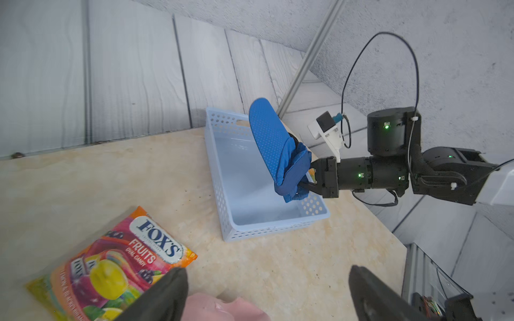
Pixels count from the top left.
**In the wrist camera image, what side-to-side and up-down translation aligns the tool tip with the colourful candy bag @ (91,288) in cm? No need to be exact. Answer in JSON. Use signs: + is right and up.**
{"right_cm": -21, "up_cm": -14}

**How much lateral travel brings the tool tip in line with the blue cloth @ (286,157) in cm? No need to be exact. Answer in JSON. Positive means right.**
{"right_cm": 4}

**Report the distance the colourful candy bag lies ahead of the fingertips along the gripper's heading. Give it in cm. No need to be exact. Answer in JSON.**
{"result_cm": 8}

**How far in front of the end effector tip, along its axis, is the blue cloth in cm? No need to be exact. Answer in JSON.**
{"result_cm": 19}

